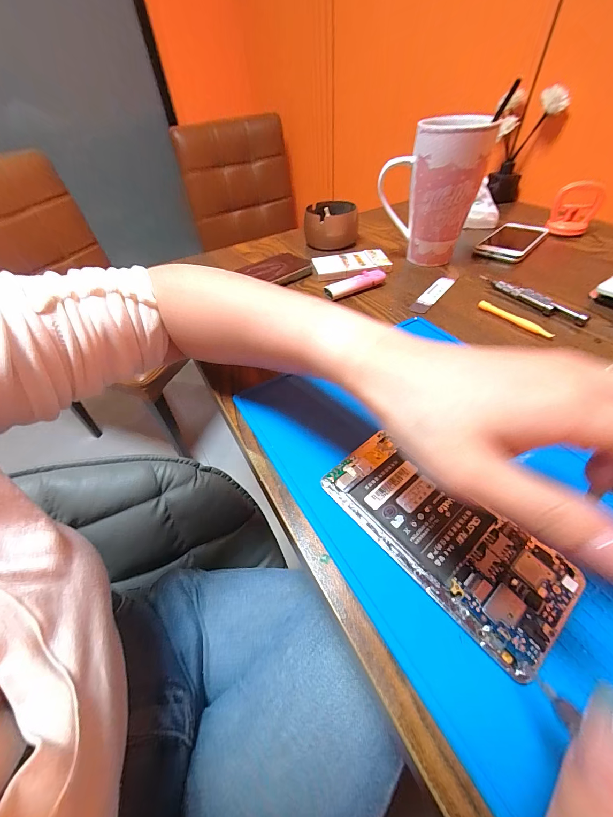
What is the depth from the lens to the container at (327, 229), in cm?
52.0
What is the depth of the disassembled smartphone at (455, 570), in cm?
19.2
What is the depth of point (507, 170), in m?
0.541
